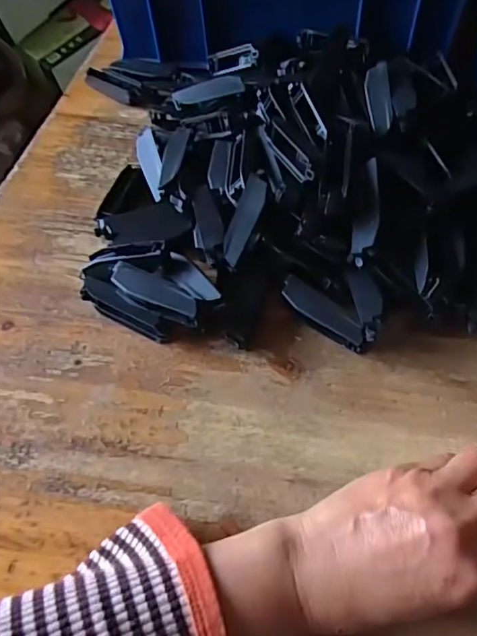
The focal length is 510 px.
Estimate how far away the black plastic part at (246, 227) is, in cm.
35.0
